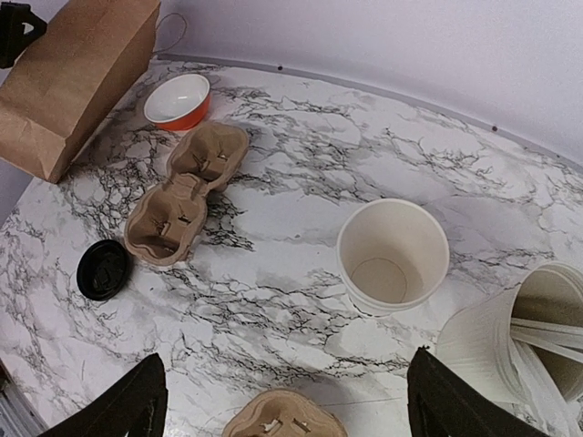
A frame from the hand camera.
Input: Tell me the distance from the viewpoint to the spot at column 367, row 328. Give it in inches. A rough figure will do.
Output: about 13 inches
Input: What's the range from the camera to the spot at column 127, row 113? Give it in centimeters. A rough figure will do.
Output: about 57 centimeters
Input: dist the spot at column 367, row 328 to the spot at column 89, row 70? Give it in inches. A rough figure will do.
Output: about 18 inches
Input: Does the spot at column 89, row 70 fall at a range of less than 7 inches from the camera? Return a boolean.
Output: false
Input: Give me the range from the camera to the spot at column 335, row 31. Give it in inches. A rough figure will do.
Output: about 18 inches
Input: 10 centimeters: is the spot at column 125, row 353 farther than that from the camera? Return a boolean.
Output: true
